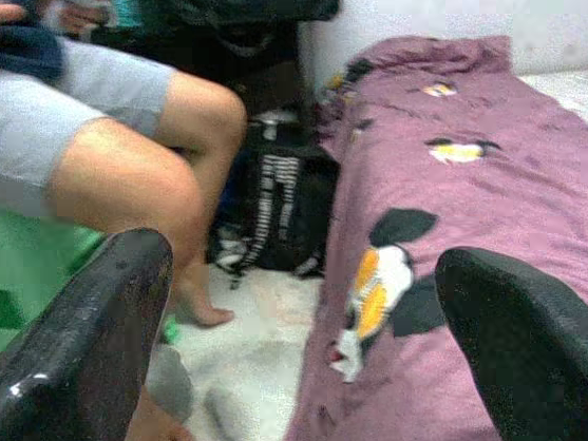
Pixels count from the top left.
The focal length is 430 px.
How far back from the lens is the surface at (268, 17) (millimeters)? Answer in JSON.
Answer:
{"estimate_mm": 1021}
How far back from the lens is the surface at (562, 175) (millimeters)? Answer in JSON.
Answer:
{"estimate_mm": 666}
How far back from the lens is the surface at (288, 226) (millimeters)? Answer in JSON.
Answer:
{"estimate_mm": 1194}
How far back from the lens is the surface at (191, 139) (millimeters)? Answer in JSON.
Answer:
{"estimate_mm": 838}
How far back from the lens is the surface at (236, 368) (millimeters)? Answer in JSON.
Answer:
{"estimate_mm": 944}
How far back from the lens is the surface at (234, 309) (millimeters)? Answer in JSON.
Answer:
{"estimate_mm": 1121}
